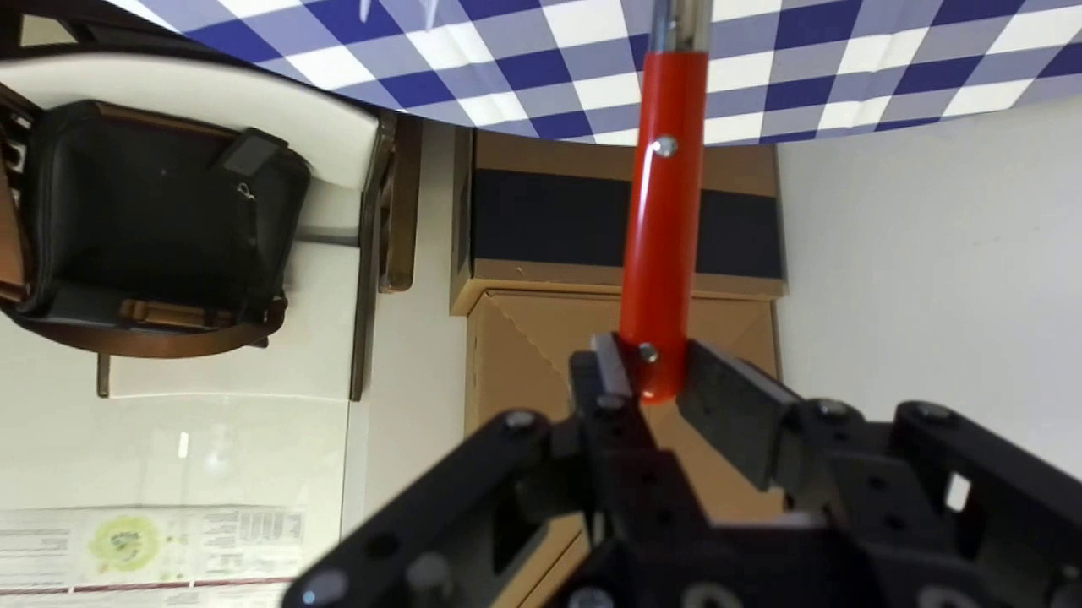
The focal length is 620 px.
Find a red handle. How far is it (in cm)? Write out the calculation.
Position in the image: (663, 220)
Endpoints: (648, 402), (676, 53)
Apparent size = √((676 − 648)² + (402 − 53)²) = 350 px
Physical size ≈ 8.7 cm
Depth = focal length × physical size / apparent size = 620 × 8.7 / 350 = 15.4 cm
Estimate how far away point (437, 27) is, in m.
0.382
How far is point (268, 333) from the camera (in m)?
1.144
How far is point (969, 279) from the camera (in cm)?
77.8
